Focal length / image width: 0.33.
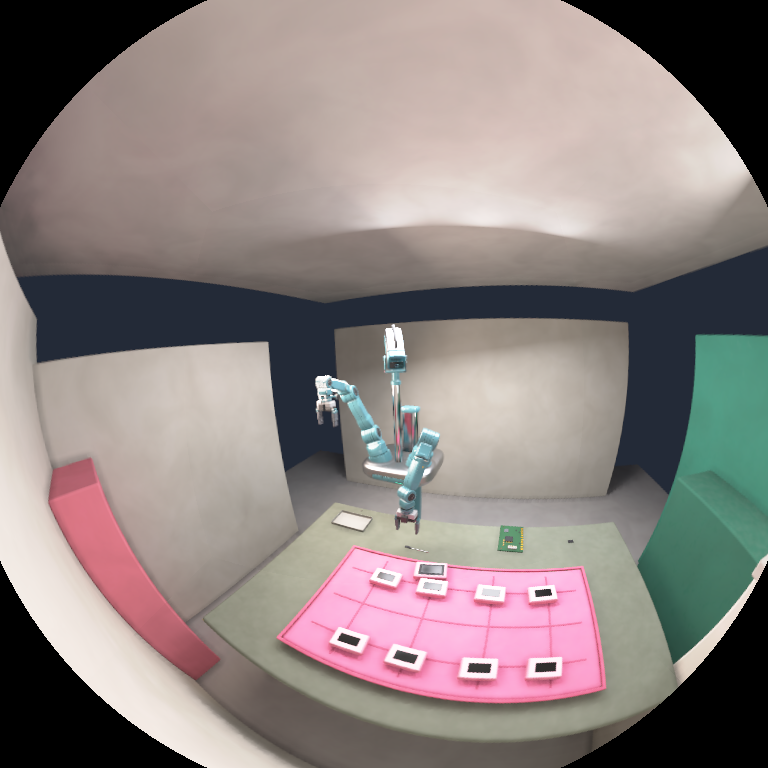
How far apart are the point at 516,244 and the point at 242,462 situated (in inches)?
94.01

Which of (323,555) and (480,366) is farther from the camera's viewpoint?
(480,366)

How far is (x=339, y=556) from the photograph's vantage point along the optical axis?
3.610 ft

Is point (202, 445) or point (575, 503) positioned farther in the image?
point (575, 503)

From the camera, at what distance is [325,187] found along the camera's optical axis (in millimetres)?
724

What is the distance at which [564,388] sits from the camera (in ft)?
6.996

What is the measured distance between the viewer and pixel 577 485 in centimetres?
215.7

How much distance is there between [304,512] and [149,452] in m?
1.911

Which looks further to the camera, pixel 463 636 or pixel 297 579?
pixel 297 579

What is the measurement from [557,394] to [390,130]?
8.445 ft

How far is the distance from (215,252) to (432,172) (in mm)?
1183

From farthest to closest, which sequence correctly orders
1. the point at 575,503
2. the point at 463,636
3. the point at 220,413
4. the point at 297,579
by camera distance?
the point at 575,503 → the point at 220,413 → the point at 297,579 → the point at 463,636

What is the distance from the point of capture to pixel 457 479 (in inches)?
106.09

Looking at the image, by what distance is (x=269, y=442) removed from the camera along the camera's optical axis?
1.935 metres

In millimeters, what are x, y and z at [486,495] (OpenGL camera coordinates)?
(1184, -1288, -2588)

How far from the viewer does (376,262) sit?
166.4 centimetres

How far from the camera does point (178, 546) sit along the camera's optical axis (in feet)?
3.339

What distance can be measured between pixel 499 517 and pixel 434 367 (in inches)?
68.56

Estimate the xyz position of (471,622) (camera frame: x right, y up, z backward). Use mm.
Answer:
(330, -900, -620)

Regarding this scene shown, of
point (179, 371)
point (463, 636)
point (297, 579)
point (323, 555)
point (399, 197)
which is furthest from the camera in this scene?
point (179, 371)

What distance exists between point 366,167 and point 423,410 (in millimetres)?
2382

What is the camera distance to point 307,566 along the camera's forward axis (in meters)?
1.011

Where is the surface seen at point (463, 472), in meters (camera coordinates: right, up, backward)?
(0.895, -0.996, -2.658)
